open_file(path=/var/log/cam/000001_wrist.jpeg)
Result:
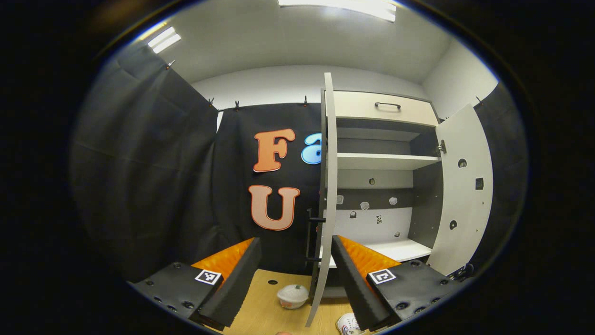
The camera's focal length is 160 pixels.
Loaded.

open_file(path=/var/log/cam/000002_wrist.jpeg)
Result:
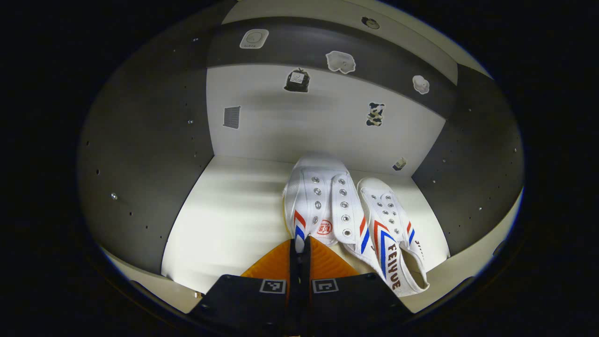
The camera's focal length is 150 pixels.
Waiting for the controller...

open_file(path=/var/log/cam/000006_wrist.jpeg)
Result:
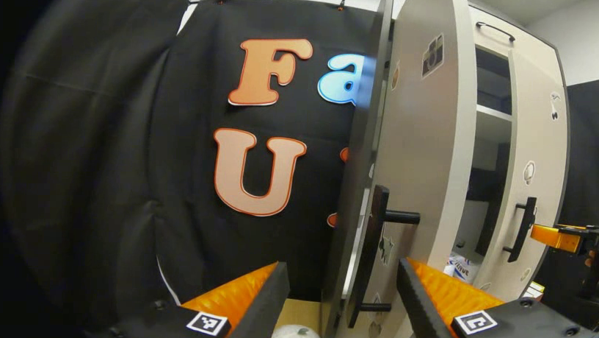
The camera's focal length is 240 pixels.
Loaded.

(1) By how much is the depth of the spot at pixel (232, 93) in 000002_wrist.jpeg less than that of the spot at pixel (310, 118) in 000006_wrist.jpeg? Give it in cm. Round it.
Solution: 55 cm.
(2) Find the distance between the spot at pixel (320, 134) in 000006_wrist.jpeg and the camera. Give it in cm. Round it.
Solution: 76 cm.
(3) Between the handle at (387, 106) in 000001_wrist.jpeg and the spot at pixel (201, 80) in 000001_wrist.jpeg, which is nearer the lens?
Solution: The handle at (387, 106) in 000001_wrist.jpeg.
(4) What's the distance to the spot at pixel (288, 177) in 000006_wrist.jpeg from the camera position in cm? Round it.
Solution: 77 cm.
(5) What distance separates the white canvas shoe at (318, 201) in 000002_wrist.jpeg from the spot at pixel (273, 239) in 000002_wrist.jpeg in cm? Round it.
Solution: 9 cm.
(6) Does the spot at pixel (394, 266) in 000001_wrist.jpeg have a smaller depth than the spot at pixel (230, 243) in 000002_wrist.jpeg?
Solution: Yes.
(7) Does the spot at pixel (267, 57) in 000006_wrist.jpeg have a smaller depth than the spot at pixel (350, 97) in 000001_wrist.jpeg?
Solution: No.
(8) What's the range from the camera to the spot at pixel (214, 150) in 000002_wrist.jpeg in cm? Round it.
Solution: 28 cm.
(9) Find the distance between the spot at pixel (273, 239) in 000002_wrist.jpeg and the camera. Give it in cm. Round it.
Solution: 18 cm.
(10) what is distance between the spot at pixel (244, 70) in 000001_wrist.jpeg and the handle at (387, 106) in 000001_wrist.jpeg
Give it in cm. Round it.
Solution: 258 cm.
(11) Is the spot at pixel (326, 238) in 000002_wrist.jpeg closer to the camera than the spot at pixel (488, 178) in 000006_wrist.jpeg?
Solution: Yes.
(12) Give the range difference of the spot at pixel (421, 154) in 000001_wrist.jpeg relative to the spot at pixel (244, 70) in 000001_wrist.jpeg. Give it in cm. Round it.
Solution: -146 cm.
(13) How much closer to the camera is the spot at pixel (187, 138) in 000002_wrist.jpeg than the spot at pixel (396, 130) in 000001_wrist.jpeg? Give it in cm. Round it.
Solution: 40 cm.
